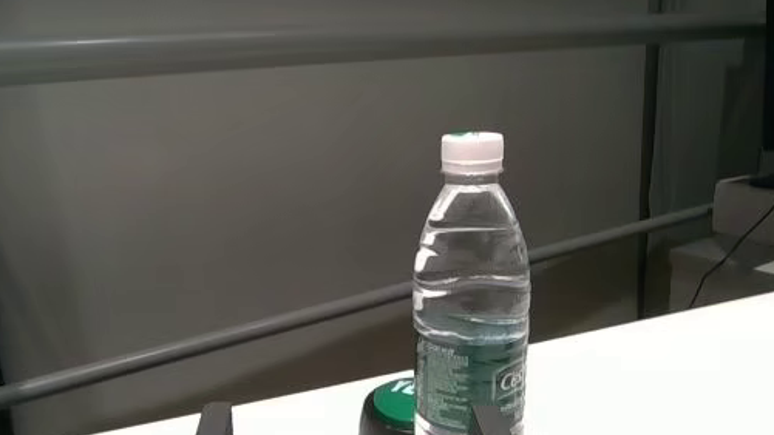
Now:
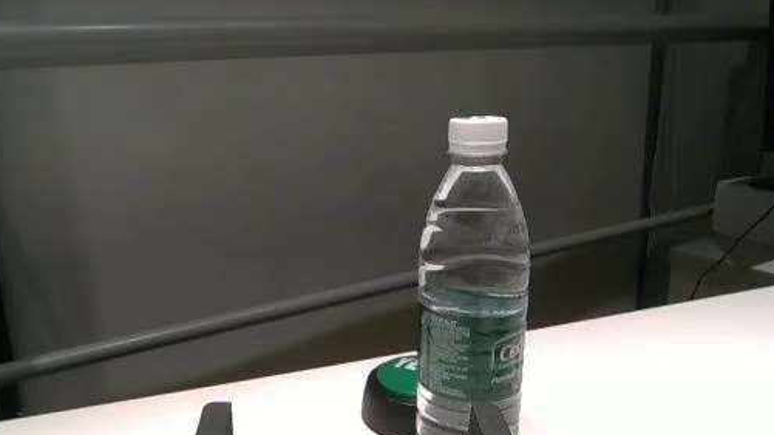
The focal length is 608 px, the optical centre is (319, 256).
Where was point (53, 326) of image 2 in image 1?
[43, 346]
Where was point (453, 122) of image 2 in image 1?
[445, 140]
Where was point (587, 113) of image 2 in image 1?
[583, 115]
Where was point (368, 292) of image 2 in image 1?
[365, 304]
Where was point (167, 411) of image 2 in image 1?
out of view
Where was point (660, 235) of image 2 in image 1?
[660, 235]
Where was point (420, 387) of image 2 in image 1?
[418, 418]
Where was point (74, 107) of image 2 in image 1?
[60, 122]
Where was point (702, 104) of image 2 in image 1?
[698, 102]
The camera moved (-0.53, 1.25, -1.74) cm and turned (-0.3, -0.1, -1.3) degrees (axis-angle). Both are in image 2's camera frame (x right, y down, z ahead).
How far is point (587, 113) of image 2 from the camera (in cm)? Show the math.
Match in image 1: (583, 115)
Lens distortion: small
With the camera's turn undone = (583, 115) rotated by (0.3, 0.1, 1.3) degrees = (588, 118)
Parallax in y = 118 - 113 = 5 px, too small to triangulate
Depth ~ 120.0 cm
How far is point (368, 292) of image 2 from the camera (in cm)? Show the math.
Match in image 1: (365, 304)
Lens distortion: small
With the camera's turn undone = (365, 304) rotated by (0.3, 0.1, 1.3) degrees = (365, 302)
Parallax in y = 302 - 292 = 10 px
Pixels from centre = 302 - 256 = 46 px
Depth = (focal length * move down - pixels from centre * move ahead) / parallax = (608 * 1.25 - 46 * (-1.74)) / 10 = (760 - (-80.04)) / 10 = 840.04 / 10 = 84.0 cm
